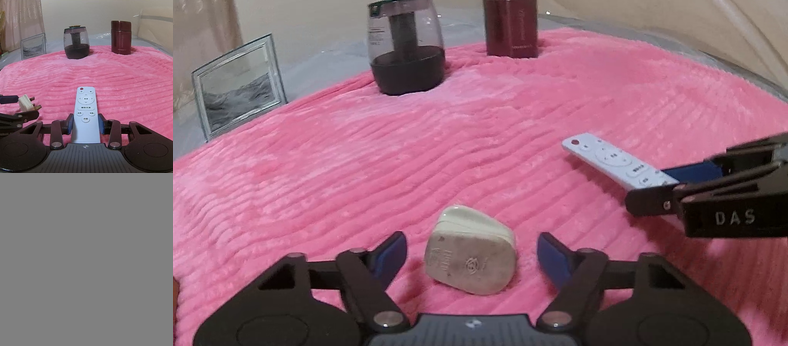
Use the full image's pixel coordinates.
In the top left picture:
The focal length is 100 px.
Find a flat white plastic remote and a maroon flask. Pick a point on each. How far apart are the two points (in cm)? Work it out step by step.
Flat white plastic remote: at (86, 113), depth ≈ 13.9 cm
Maroon flask: at (121, 38), depth ≈ 42.0 cm
Gap in the image plane ≈ 34.5 cm
Depth gap = 42.0 - 13.9 = 28.1 cm
Distance = √(gap in the image plane² + depth gap²) = √(34.5² + 28.1²) = 44.5 cm
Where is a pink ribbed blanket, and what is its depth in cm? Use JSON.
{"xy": [132, 86], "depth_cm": 24.3}
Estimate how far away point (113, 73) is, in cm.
29.9
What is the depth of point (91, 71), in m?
0.316
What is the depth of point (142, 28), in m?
0.930
